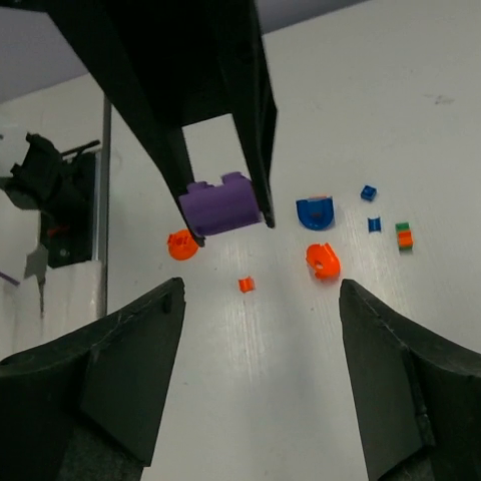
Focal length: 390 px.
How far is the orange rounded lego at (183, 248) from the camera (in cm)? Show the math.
Real size ≈ 4.2 cm
Opposite edges: (175, 233), (188, 258)
Apparent size = √((188 − 175)² + (258 − 233)²) = 28 px
Distance = focal length × real size / apparent size = 390 × 4.2 / 28 = 58.5 cm
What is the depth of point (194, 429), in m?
0.457
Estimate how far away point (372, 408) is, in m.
0.096
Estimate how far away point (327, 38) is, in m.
0.652
